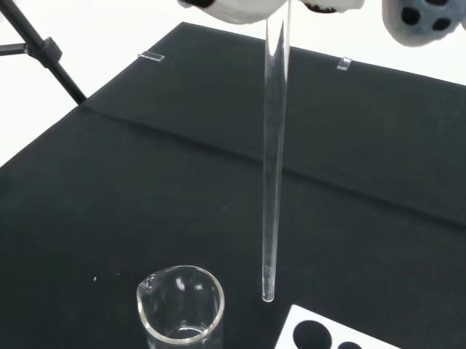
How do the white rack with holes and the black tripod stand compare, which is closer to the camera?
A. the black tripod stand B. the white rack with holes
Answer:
B
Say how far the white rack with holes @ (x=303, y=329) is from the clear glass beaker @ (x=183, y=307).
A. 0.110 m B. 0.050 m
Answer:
A
